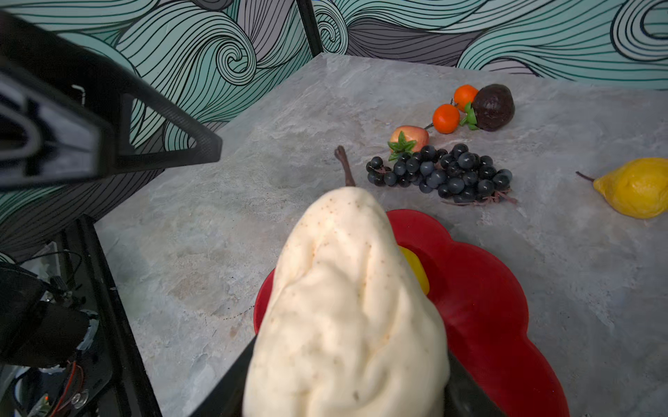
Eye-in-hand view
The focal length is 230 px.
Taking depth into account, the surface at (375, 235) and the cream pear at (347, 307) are 2 cm apart.
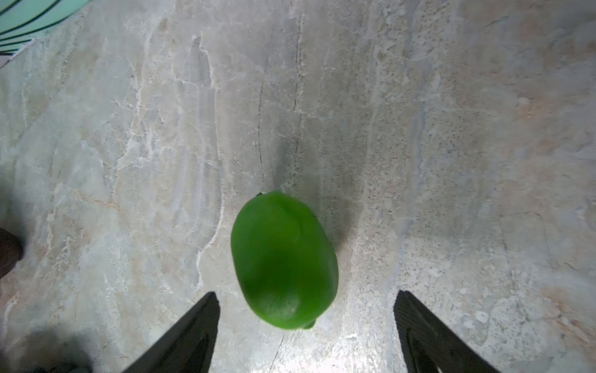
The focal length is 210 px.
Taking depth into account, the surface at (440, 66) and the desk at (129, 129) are 22 cm apart.
